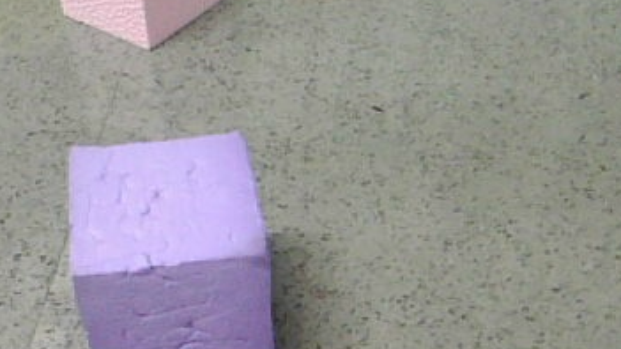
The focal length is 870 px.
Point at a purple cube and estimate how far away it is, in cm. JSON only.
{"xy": [172, 266], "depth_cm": 25.4}
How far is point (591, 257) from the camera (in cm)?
33.0
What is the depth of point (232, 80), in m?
0.417
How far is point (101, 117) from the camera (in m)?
0.400
